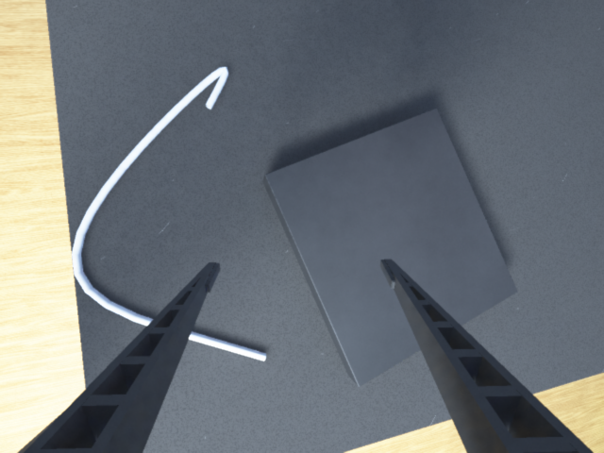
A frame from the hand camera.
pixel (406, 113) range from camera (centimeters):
34.7
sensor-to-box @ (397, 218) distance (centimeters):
30.0
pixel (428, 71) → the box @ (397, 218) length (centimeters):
19.3
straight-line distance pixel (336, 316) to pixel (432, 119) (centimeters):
22.7
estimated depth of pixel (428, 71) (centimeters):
35.8
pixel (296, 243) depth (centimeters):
27.8
